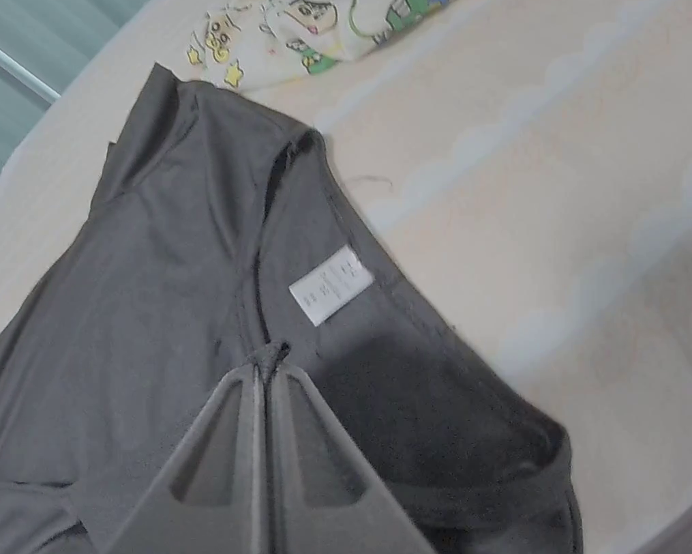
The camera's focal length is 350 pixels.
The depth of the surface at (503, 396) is 12 centimetres.
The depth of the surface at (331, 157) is 19 centimetres.
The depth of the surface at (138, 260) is 23 centimetres.
